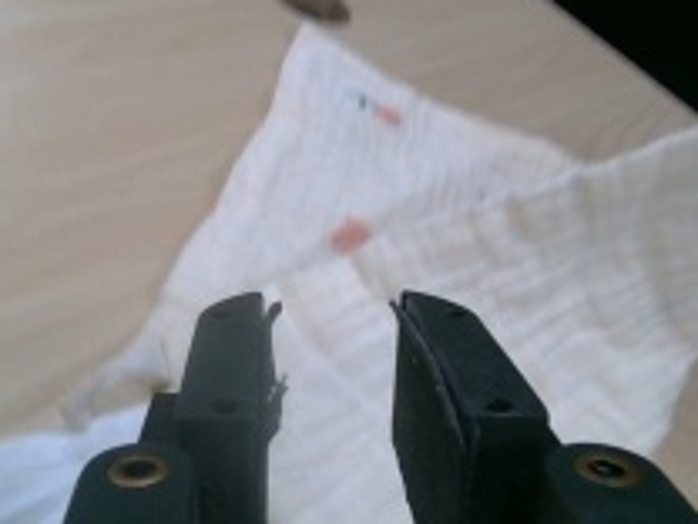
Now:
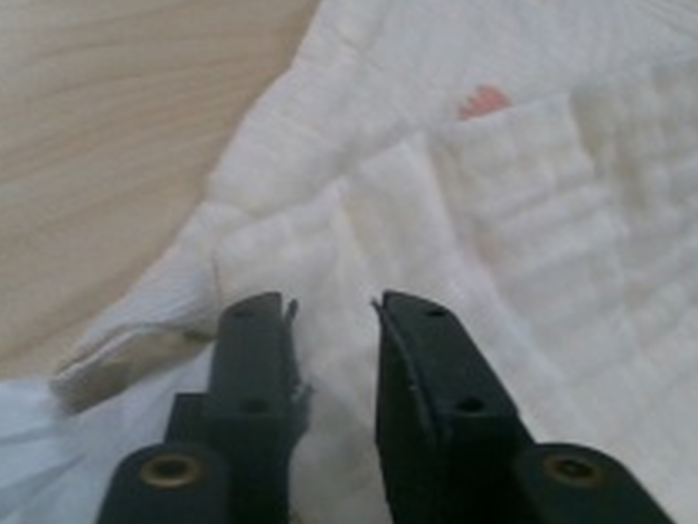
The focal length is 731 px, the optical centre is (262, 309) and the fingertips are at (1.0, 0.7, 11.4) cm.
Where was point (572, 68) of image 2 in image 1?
[415, 204]
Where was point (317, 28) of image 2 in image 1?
[232, 182]
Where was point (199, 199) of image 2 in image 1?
[154, 304]
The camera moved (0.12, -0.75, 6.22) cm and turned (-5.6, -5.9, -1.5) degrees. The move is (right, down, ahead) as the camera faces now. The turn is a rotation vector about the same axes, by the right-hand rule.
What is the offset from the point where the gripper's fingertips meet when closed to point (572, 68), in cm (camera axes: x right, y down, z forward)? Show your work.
Same point in image 1: (415, 204)
Lens distortion: small
With the camera's turn undone = (415, 204) rotated by (5.6, 5.9, 1.5) degrees = (503, 131)
Disparity in x = 503 - 572 = -69 px
Pixels from centre = 503 - 262 = 241 px
Depth = (focal length × move right - pixels from centre × move ahead) / disparity = (731 × 0.12 - 241 × 6.22) / (-69) = (87.72 - 1499.02) / (-69) = -1411.3 / (-69) = 20.5 cm
Right of the camera = (x - centre x) × depth / focal length = (572 - 262) × 20.5 / 731 = 8.7 cm
Down from the camera = (y - centre y) × depth / focal length = (68 - 309) × 20.5 / 731 = -6.8 cm
From the fingertips = (right, down, depth) - fingertips = (8.7, -6.8, 20.5) - (1.0, 0.7, 11.4) = (7.7, -7.5, 9.1) cm
Is that point where the fingertips would close? no
